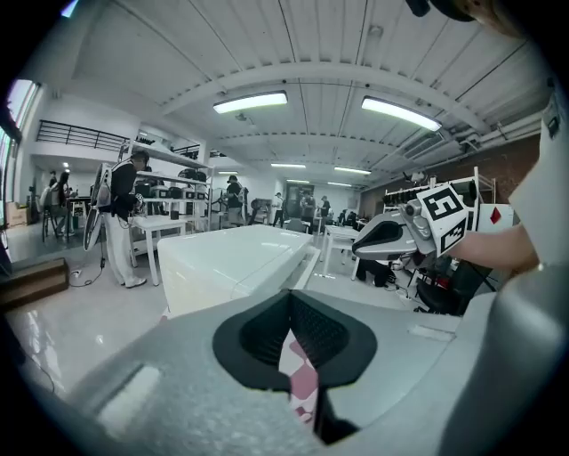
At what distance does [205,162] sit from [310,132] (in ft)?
9.19

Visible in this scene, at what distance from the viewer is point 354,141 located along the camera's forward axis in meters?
2.76

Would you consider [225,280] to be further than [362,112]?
No

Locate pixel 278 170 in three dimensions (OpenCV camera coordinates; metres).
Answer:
(-0.305, -1.959, 4.751)

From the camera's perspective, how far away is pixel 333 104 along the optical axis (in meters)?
1.74

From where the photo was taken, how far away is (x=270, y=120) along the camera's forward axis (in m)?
2.46

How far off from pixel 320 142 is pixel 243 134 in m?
2.07

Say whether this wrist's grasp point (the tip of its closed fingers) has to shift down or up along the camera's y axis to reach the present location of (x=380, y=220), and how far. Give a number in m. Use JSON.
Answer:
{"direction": "up", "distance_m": 0.059}

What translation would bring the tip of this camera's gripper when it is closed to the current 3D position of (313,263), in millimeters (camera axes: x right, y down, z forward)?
(55, 42, 200)

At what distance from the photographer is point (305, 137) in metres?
3.00

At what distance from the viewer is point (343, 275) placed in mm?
2210

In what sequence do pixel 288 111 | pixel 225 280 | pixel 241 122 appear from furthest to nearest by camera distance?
pixel 241 122 → pixel 288 111 → pixel 225 280

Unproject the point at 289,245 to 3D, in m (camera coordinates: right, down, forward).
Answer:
(0.006, 0.056, 0.340)

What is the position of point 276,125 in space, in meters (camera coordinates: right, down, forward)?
(-0.248, -2.237, 2.644)

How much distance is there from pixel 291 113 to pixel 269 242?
2856mm

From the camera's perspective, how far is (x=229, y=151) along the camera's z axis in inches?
151.09

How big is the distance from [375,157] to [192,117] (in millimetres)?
4807

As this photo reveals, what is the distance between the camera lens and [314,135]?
2.88 meters

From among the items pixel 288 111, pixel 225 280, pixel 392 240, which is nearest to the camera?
pixel 225 280

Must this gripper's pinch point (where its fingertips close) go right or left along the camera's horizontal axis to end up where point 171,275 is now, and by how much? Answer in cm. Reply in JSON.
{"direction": "left", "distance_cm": 22.3}

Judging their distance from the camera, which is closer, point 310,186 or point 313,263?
point 313,263

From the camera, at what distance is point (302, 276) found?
23.9cm

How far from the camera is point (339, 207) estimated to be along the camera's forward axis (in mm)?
4614

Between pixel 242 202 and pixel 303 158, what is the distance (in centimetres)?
278.9

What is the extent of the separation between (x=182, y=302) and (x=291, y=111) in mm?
2984

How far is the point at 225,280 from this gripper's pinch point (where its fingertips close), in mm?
95

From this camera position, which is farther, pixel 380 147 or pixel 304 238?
pixel 380 147
